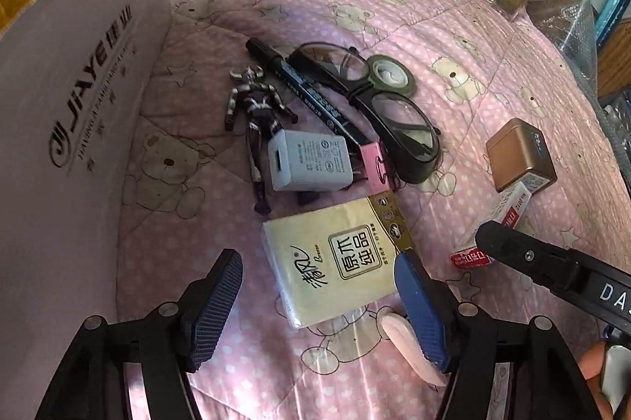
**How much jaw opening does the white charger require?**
It's about 0.032 m across.

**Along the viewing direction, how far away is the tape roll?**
The depth is 0.238 m.

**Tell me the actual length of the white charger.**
Somewhere around 0.047 m.

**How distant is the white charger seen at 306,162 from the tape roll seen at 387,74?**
It's about 0.144 m.

